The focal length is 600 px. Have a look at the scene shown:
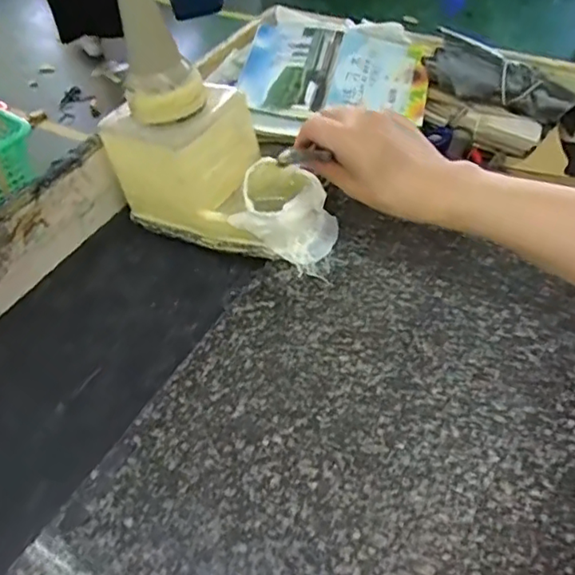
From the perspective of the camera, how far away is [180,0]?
2.06 meters

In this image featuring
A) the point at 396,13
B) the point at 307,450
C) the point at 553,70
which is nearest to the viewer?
the point at 307,450

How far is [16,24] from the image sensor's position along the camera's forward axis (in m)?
2.47

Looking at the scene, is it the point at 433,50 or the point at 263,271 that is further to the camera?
the point at 433,50

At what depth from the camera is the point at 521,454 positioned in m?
0.42

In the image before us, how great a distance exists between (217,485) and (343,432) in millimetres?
99

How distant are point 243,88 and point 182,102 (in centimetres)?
15.6

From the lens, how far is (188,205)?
1.867ft

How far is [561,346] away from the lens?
47.8 cm

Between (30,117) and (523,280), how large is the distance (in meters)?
1.87

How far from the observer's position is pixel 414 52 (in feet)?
2.24

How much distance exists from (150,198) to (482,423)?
36.9 cm

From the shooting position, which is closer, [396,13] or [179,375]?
[179,375]

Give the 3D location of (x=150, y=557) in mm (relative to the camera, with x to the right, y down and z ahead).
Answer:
(-90, 178, 395)

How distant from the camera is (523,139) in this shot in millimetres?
642

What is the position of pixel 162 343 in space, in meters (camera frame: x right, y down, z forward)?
(-0.110, 0.049, 0.526)

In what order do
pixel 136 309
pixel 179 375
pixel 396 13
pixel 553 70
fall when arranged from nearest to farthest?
pixel 179 375 < pixel 136 309 < pixel 553 70 < pixel 396 13

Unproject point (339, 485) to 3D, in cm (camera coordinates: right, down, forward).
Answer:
(3.6, 13.8, 41.9)

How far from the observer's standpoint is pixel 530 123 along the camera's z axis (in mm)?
643

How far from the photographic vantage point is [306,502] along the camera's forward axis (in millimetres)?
412

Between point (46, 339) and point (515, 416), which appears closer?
point (515, 416)

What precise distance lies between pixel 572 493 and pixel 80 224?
502 millimetres

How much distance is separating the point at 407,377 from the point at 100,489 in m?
0.24
